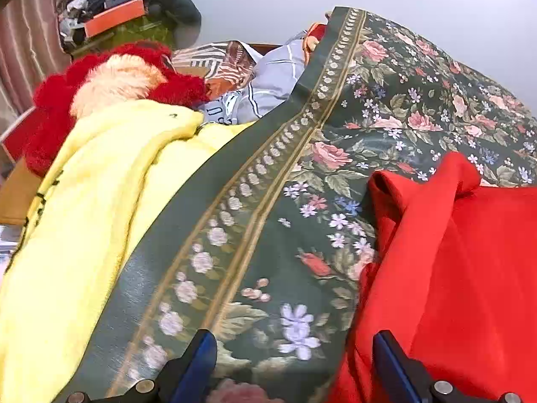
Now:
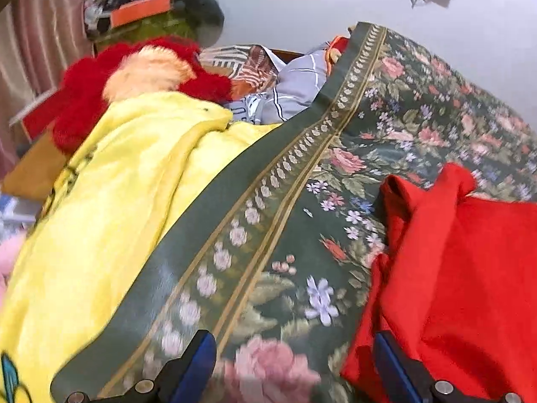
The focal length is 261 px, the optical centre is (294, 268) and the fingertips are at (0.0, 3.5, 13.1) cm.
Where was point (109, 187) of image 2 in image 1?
[74, 213]
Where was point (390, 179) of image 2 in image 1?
[377, 176]
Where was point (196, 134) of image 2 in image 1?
[154, 148]
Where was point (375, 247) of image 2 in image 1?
[364, 254]
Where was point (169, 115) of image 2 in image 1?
[131, 127]
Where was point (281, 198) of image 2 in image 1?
[254, 209]
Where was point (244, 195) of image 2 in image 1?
[208, 212]
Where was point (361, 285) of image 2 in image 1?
[347, 304]
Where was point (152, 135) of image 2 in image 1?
[112, 153]
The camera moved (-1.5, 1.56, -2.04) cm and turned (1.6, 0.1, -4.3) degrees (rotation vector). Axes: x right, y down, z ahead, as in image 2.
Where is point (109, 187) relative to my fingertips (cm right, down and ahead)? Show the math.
In image 1: (74, 213)
Lens distortion: too large to triangulate
Estimated depth ≈ 14.5 cm
Right of the camera ≈ -13.2 cm
Down from the camera ≈ -5.7 cm
Offset = (right, down, depth) − fingertips = (-13.2, -5.7, 14.5) − (0.0, 3.5, 13.1) = (-13.2, -9.2, 1.4) cm
Is that point where the fingertips would close? no
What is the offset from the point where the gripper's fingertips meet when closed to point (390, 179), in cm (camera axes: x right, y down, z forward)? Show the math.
In image 1: (377, 176)
Lens distortion: too large to triangulate
Estimated depth ≈ 20.1 cm
Right of the camera ≈ 8.1 cm
Down from the camera ≈ -7.5 cm
Offset = (right, down, depth) − fingertips = (8.1, -7.5, 20.1) − (0.0, 3.5, 13.1) = (8.1, -11.0, 7.0) cm
Is that point where the fingertips would close? no
